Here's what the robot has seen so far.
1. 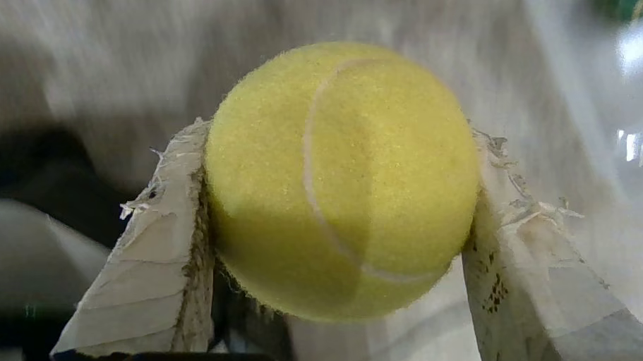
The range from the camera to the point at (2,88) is 52.3 cm.
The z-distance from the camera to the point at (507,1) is 48.5 cm.
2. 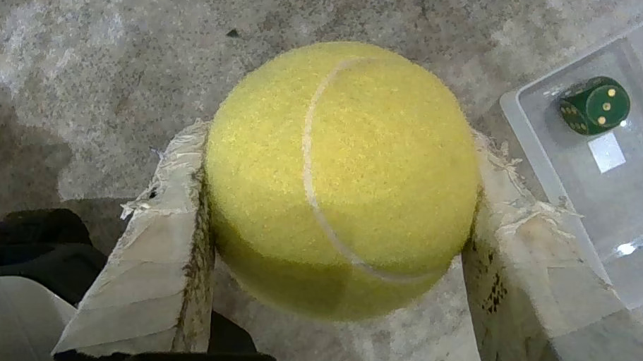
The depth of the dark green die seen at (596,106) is 48.8 cm.
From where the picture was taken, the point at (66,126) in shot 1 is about 54.1 cm away.
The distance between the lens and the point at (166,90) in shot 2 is 54.0 cm.
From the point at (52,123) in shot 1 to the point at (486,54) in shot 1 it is 51.9 cm.
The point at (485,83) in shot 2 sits 53.6 cm from the camera.
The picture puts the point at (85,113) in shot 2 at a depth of 54.5 cm.
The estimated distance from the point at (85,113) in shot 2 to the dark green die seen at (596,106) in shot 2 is 58.3 cm.
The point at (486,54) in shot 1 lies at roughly 50.7 cm from the camera.
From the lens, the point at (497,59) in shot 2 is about 53.1 cm away.
